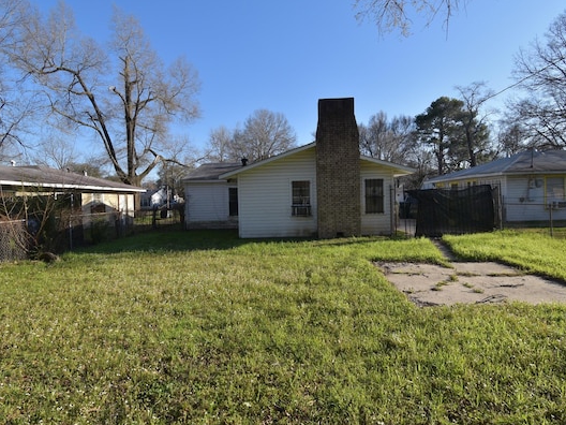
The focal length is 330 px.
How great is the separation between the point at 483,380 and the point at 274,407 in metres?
1.85

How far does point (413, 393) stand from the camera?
9.15ft

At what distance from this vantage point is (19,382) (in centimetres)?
316

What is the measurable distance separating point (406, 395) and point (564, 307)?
328cm

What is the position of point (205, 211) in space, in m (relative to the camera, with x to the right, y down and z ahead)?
(-4.38, -0.03, 18.93)

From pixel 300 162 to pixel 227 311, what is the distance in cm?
892

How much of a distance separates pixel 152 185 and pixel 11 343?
73.3 meters

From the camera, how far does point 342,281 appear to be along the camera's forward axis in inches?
245

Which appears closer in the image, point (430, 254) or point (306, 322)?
point (306, 322)

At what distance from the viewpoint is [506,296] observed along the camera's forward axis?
5.27 m

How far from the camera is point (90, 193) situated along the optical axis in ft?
61.1

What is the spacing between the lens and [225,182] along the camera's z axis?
18828 mm

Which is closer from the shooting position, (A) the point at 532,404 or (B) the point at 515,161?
(A) the point at 532,404

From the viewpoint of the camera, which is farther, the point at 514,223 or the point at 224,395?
the point at 514,223

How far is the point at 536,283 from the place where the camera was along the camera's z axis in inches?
233

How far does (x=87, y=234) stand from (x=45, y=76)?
19331 millimetres

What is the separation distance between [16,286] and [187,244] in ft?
18.8

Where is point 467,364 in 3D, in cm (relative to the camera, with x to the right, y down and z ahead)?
(177, 145, 319)

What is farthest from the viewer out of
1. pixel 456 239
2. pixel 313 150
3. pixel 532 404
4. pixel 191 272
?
pixel 313 150

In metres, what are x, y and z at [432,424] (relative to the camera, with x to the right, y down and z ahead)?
(1.09, 1.54, 2.43)

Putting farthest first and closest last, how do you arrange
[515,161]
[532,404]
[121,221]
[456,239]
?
[515,161] > [121,221] > [456,239] > [532,404]

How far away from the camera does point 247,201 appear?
43.2ft

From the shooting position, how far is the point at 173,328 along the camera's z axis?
4.25 metres
